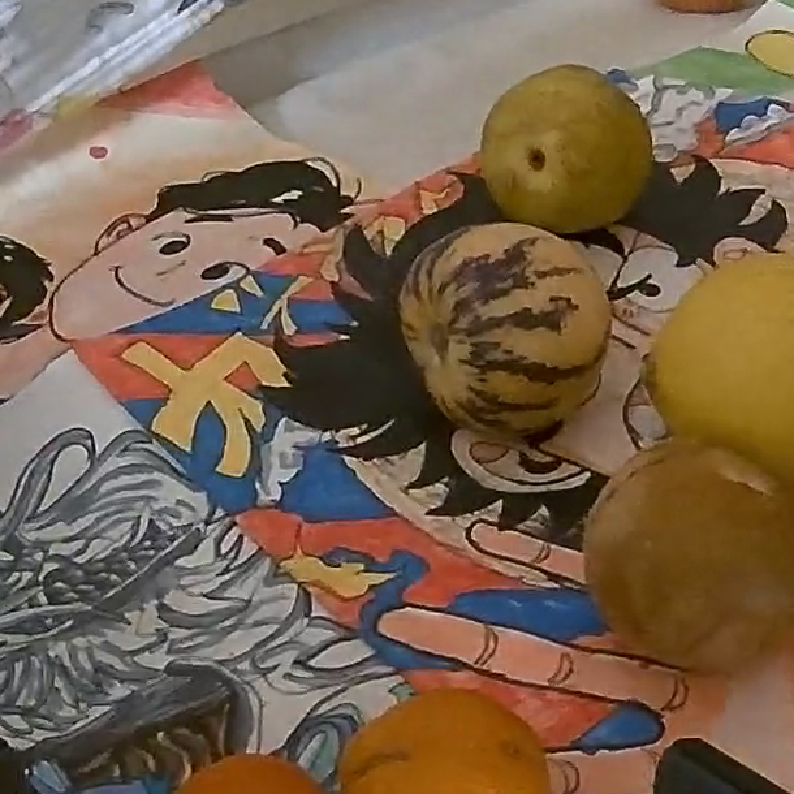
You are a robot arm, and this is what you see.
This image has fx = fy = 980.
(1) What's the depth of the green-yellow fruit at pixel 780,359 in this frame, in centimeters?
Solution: The depth is 19 cm.
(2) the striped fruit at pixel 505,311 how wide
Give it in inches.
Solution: Around 2 in, I'd say.
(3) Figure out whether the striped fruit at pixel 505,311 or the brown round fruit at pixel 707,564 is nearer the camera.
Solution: The brown round fruit is closer.
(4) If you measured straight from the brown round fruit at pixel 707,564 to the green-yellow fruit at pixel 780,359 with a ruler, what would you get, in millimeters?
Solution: Just about 57 mm.
